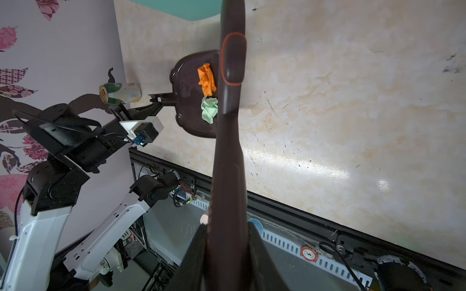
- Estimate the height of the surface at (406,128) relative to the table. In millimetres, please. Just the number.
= 0
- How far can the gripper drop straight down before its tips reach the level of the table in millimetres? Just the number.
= 308
